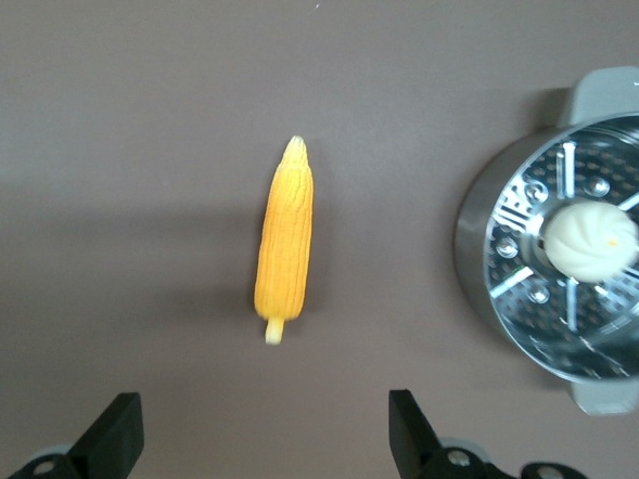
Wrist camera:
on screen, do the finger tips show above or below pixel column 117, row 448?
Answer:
In the frame, the finger tips are above pixel column 117, row 448.
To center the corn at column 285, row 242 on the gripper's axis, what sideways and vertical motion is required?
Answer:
It's 0.5 cm to the right and 3.4 cm up.
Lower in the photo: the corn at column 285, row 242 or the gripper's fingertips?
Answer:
The gripper's fingertips are lower in the photo.
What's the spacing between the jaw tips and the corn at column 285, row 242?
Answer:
Something like 24.4 cm.
